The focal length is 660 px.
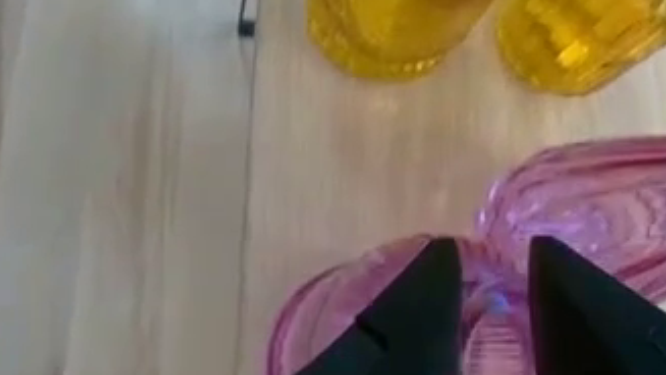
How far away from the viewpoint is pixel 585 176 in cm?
20.6

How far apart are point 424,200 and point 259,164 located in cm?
6.3

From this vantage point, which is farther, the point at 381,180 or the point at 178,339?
the point at 178,339

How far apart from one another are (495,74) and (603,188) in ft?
0.292

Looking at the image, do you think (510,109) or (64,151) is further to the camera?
(64,151)

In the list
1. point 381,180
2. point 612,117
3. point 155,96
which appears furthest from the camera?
point 155,96

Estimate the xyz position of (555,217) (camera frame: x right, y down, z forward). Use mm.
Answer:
(75, 10, 214)

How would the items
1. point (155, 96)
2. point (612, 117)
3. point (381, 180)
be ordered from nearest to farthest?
point (381, 180), point (612, 117), point (155, 96)

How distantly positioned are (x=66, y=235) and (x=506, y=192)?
23.8cm

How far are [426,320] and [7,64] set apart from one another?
368 mm

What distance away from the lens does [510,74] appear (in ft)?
0.891

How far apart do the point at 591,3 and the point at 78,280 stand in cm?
28.5

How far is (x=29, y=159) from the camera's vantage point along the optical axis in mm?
373

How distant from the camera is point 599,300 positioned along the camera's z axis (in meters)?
0.077

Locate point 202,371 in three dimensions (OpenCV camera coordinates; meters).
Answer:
(-0.066, 0.096, 0.364)

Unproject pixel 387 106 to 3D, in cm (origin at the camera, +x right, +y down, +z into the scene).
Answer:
(2.2, -3.2, 25.8)

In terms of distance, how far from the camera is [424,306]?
7.8cm

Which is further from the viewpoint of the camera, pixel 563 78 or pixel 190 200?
pixel 190 200

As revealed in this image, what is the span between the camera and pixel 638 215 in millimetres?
183

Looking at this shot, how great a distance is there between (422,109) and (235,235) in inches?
6.39

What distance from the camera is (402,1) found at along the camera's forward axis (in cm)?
19.9

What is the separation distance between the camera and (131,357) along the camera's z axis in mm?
360

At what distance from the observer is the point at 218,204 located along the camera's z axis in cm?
38.6
